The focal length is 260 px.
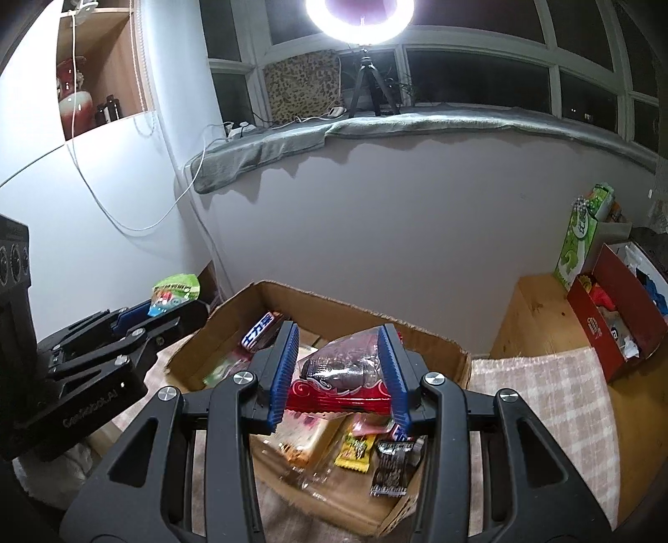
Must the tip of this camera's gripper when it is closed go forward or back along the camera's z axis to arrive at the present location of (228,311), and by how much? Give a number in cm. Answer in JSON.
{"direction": "forward", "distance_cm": 15.6}

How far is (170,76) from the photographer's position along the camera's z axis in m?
0.497

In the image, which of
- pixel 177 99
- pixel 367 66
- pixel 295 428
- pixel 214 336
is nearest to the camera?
pixel 295 428

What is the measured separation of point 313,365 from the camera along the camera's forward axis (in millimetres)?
119

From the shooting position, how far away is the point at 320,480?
0.520ft

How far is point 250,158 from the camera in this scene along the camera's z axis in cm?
55.9

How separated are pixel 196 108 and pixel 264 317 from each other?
2.503ft

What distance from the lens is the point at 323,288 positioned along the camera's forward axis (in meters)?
0.768

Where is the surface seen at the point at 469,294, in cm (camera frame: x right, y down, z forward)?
(40.1, 9.1, 69.1)

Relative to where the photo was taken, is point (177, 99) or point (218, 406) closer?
point (218, 406)

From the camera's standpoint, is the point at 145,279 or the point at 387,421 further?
the point at 145,279

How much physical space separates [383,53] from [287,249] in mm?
1040

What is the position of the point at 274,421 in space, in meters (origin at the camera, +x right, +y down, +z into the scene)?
(-0.019, 0.048, 0.066)

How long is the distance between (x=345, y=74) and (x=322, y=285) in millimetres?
947

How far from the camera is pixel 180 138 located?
602 mm

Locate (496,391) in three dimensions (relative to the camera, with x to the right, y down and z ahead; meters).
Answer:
(0.160, 0.126, 0.195)

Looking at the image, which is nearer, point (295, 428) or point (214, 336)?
point (295, 428)

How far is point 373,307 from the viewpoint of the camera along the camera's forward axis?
2.552ft

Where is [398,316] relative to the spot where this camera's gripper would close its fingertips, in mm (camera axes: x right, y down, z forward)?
(197, 129, 654)

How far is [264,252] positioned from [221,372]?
1.692 ft

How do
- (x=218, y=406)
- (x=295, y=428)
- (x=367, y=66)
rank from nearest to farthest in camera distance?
1. (x=218, y=406)
2. (x=295, y=428)
3. (x=367, y=66)

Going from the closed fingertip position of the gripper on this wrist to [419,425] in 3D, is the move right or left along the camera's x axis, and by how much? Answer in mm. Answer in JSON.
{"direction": "right", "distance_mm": 24}

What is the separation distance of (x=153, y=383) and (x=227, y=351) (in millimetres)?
137

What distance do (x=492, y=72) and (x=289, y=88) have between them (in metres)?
1.016

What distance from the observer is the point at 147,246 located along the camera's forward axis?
52.9 centimetres

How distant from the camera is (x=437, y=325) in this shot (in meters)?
0.782

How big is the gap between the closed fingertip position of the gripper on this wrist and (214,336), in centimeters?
20.5
